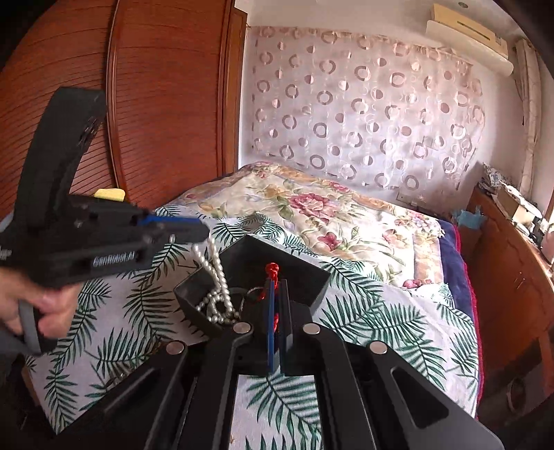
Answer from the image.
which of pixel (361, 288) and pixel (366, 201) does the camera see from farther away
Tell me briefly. Pixel (366, 201) sits farther back.
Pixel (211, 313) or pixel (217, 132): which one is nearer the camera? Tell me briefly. Pixel (211, 313) is closer.
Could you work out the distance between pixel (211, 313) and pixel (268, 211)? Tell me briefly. Somewhere around 80.3cm.
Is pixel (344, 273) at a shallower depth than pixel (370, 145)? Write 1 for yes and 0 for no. 1
